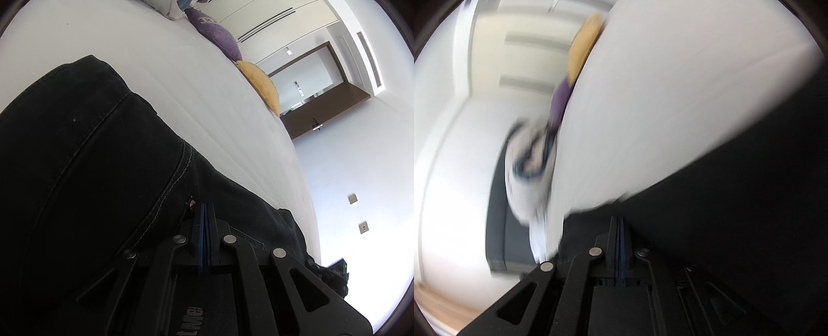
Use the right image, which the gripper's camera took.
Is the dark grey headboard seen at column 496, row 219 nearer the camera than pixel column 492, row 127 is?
Yes
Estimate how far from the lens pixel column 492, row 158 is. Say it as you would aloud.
Five feet
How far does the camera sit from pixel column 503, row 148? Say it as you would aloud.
Five feet
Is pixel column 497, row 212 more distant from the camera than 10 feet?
No
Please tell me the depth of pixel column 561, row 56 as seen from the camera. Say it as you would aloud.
Five feet
